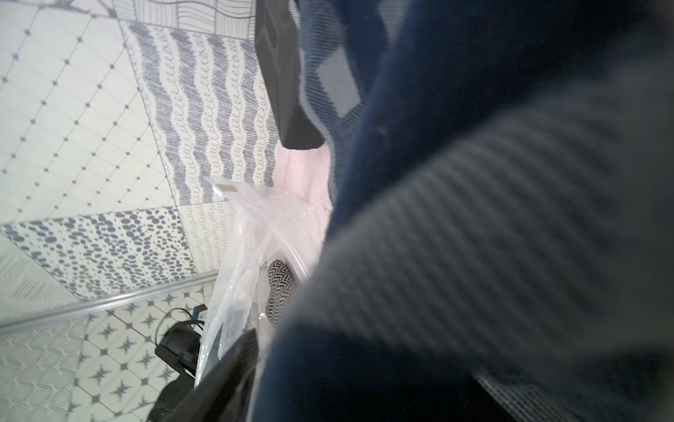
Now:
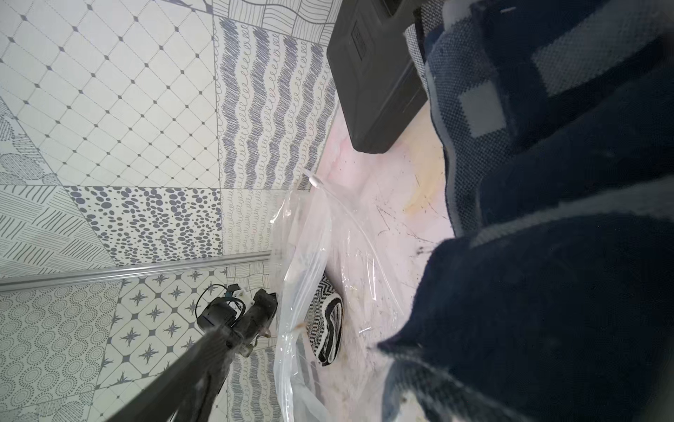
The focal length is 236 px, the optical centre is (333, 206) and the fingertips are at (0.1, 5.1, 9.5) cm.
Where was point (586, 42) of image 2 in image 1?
out of view
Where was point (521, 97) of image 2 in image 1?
[366, 60]
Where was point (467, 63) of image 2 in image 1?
[322, 28]
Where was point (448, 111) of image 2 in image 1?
[311, 90]
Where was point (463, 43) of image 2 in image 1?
[319, 6]
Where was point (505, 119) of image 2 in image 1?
[357, 90]
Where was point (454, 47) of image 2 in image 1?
[310, 12]
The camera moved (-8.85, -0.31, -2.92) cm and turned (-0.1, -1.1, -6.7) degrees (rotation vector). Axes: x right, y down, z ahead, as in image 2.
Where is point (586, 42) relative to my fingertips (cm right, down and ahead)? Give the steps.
Match in image 1: out of view, so can't triangulate
Estimated depth ≈ 12.4 cm
Right of the camera ≈ 13.3 cm
Down from the camera ≈ -8.0 cm
From the fingertips = (right, down, depth) - fingertips = (13.3, -8.0, 12.4) - (0.1, 5.1, 9.5) = (13.2, -13.1, 2.9) cm
Between the fingers? no
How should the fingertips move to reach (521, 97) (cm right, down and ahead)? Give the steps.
Match in image 1: (366, 60)
Lens distortion: small
With the camera's turn undone = (366, 60) rotated by (0.1, 1.1, 6.7) degrees = (388, 64)
Shift in x = 388 - 521 = -133 px
Pixels from centre = 388 - 333 = 55 px
Depth = (focal length × move right - pixels from centre × move ahead) / shift = (236 × (-8.85) - 55 × (-2.92)) / (-133) = (-2088.6 - (-160.6)) / (-133) = -1928 / (-133) = 14.5 cm
Right of the camera ≈ 11.6 cm
Down from the camera ≈ -6.2 cm
From the fingertips = (right, down, depth) - fingertips = (11.6, -6.2, 14.5) - (0.1, 5.1, 9.5) = (11.5, -11.3, 5.0) cm
Between the fingers? no
